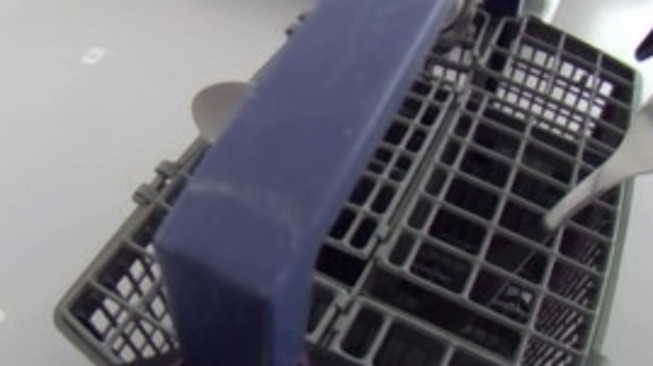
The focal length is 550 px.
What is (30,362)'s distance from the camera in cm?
25.1

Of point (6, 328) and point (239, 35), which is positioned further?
point (239, 35)

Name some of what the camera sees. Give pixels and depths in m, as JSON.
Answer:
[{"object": "handle", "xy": [365, 61], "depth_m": 0.076}]

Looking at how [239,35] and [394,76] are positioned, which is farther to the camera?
[239,35]

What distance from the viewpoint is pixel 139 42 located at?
421 millimetres

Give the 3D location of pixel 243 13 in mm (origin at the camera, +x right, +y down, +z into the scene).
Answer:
(-67, -143, 443)

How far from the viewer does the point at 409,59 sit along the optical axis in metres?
0.077

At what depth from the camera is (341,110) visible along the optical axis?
0.235 ft

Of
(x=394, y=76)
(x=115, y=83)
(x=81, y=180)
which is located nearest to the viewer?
(x=394, y=76)

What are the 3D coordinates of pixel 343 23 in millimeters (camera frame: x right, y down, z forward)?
(3, -24, 80)

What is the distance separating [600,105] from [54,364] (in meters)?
0.294

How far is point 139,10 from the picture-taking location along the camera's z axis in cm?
45.0

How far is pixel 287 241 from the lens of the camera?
0.064m

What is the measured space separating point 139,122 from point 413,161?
0.785ft

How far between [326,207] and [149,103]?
1.109 ft

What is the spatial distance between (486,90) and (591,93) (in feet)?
0.162

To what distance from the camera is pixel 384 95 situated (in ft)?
0.239

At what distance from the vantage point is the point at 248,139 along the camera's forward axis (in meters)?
0.070
